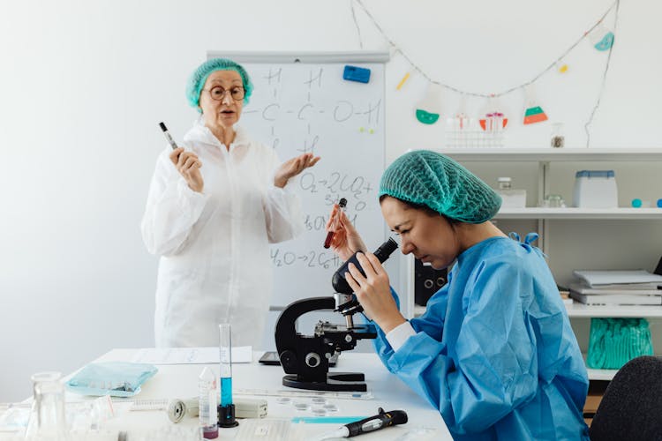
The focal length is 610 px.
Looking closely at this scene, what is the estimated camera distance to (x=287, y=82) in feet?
9.49

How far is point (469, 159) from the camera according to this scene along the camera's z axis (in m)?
2.87

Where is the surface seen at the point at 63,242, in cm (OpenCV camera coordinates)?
(-140, 12, 321)

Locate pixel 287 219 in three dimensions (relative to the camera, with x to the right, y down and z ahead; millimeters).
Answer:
(-164, -5, 2311)

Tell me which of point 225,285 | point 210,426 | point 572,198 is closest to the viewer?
point 210,426

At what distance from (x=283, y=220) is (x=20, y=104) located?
177 cm

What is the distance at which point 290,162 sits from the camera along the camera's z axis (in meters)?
2.22

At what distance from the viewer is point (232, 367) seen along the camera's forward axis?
160 centimetres

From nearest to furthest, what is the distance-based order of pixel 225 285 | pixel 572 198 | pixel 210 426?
pixel 210 426
pixel 225 285
pixel 572 198

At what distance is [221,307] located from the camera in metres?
2.22

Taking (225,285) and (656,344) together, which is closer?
(225,285)

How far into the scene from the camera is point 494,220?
3.10m

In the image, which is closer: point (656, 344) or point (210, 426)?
point (210, 426)

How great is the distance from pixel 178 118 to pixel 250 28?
59cm

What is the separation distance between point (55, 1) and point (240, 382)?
2.56 meters

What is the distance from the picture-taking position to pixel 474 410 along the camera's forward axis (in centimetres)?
118

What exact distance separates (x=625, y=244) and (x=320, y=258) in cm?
156

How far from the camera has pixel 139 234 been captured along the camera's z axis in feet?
10.4

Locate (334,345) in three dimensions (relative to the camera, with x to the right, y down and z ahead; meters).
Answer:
(0.01, 0.30, 1.47)

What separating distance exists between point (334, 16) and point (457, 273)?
206cm

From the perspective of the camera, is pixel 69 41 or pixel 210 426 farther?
pixel 69 41

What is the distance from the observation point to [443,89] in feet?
10.2

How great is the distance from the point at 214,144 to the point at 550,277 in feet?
4.53
